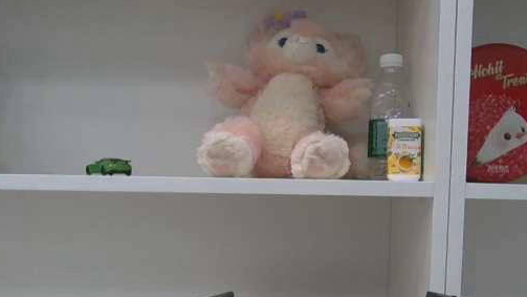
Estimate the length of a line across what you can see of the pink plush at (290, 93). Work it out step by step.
Real size: about 22.9 cm
Edges: (214, 92), (370, 96)
Apparent size = sqrt((370 - 214)^2 + (96 - 92)^2) = 156 px
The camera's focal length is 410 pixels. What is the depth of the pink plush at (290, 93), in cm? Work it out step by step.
Distance from the camera = focal length * real size / apparent size = 410 * 22.9 / 156 = 60.2 cm
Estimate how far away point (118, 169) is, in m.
0.57
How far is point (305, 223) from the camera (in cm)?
73.3
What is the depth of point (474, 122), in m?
0.65
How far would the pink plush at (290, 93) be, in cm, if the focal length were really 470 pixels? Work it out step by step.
Distance from the camera = focal length * real size / apparent size = 470 * 22.9 / 156 = 69.0 cm
